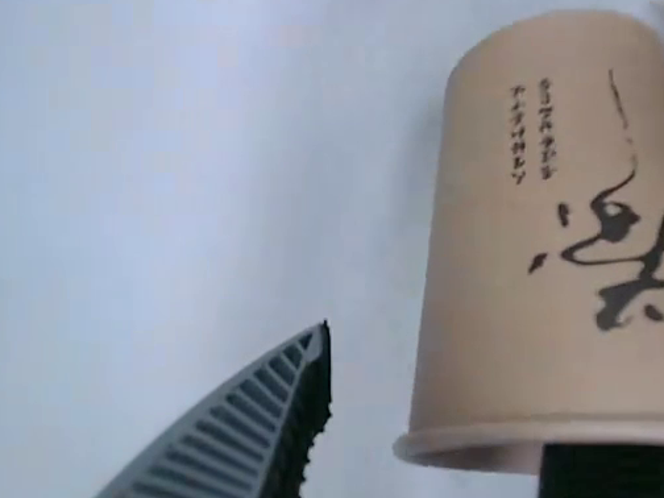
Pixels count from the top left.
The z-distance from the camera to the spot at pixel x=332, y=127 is 20.8 centimeters.
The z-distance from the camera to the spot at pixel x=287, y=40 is 21.8 centimeters.
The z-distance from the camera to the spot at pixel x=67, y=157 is 30.1 centimeters.
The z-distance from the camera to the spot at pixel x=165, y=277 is 26.2 centimeters.
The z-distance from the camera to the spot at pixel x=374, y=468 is 20.3 centimeters.
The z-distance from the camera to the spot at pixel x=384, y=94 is 19.6 centimeters.
